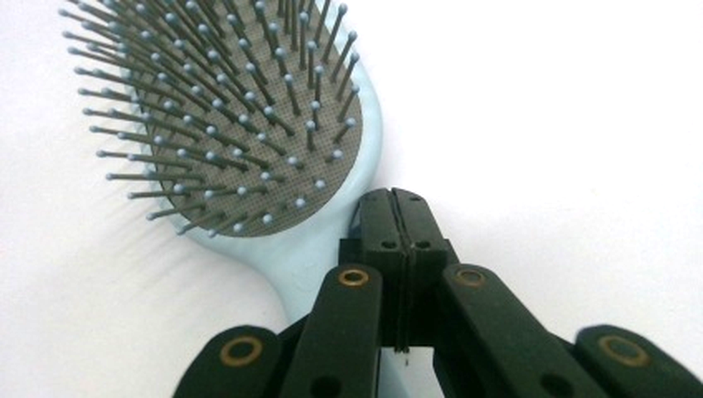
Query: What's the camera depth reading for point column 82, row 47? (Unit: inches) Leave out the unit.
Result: 5.1
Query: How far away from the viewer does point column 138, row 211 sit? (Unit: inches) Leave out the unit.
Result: 4.6
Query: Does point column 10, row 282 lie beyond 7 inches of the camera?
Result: No
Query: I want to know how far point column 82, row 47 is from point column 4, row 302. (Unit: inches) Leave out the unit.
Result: 3.6
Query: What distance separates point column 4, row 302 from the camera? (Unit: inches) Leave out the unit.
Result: 4.4
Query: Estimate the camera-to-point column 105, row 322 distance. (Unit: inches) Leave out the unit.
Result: 4.4
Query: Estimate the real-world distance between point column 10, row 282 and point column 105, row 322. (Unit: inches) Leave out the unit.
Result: 1.4
